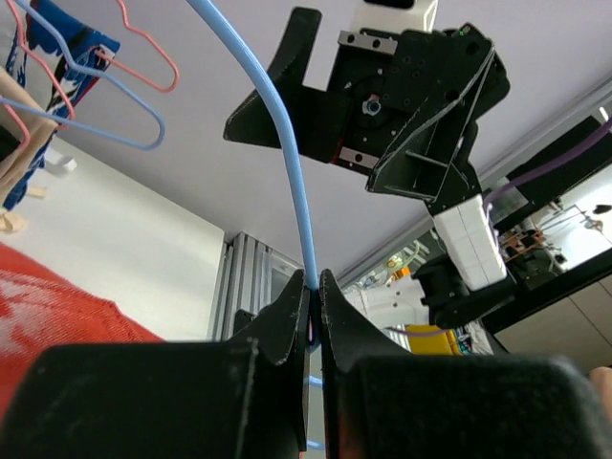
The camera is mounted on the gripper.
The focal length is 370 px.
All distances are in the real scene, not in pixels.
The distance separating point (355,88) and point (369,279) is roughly 71.1 centimetres.
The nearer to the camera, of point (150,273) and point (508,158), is point (150,273).
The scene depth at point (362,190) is 79.6 centimetres.
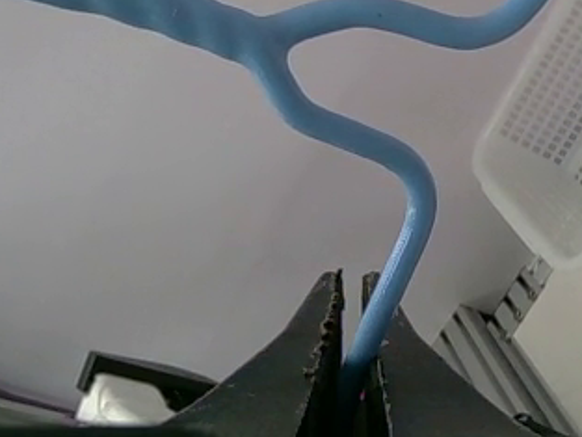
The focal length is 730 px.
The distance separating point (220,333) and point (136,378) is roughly 27.7 centimetres.
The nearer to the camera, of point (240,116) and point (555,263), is point (555,263).
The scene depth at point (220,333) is 86.6 centimetres.
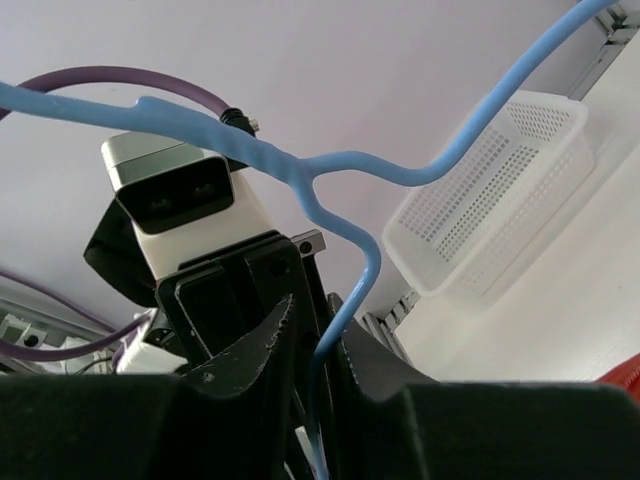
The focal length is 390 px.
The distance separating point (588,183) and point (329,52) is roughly 45.2 centimetres.
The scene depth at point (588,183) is 57.4 centimetres.
